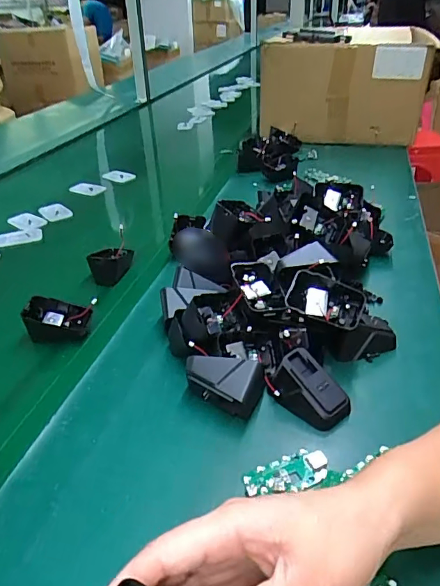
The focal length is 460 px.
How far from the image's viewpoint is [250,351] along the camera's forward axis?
0.44 meters

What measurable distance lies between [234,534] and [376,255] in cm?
50.4

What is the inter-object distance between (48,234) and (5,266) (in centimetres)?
10.9

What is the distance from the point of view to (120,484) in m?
0.34

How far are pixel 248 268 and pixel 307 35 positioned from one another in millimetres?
864

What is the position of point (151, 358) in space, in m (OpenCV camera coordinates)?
(-0.070, 0.067, 0.465)

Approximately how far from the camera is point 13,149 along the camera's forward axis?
1523 mm

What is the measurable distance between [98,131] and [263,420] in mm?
1470

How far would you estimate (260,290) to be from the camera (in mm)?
482

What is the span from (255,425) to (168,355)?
0.12 metres

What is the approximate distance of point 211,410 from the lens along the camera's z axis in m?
0.40

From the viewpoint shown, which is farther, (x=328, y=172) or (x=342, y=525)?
(x=328, y=172)

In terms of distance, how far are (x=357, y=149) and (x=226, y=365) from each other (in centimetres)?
83.0

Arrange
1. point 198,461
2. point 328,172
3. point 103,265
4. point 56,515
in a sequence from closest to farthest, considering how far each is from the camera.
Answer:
point 56,515 < point 198,461 < point 103,265 < point 328,172

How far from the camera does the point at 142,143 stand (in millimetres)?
1810

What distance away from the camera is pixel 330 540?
201 millimetres

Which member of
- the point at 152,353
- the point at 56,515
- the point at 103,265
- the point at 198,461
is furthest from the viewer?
the point at 103,265

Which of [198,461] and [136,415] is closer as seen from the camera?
[198,461]

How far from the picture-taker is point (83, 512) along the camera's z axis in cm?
32.3

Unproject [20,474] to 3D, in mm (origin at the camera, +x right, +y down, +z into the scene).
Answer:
(-153, 139, 350)

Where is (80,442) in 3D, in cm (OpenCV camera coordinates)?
(-11.5, 12.3, 37.7)

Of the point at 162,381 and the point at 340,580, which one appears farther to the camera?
the point at 162,381

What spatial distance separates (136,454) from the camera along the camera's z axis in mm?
368
